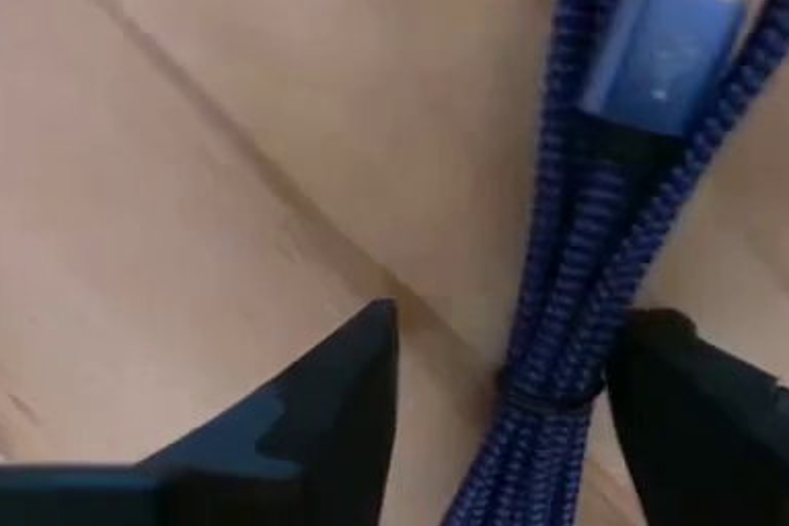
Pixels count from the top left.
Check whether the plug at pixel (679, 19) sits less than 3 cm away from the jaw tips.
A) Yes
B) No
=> B) No
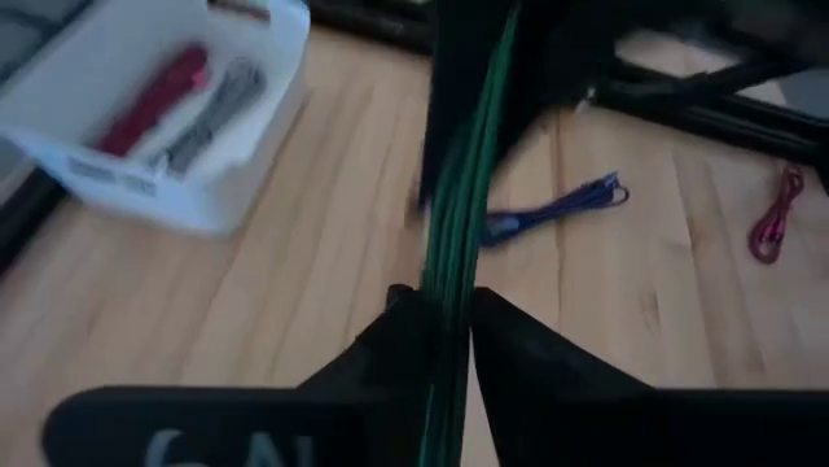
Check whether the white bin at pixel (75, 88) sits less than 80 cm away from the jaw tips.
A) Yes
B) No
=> A) Yes
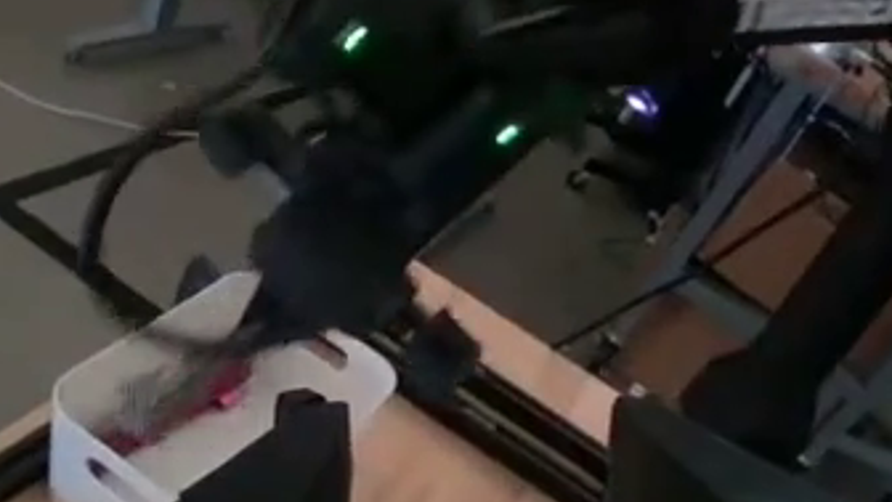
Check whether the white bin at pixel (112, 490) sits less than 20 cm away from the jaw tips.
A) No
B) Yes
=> A) No
